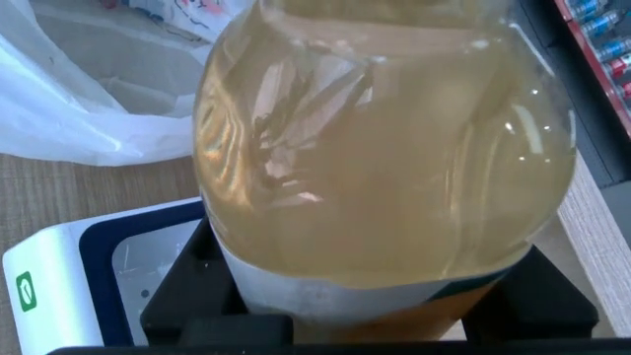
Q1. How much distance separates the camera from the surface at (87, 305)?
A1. 0.158 metres

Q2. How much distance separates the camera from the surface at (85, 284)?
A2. 0.161 metres

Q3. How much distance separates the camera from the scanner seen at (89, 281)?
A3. 0.162 metres

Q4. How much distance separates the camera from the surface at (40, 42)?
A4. 0.174 metres

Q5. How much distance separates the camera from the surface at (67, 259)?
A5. 0.158 metres

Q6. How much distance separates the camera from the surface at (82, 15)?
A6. 0.266 metres

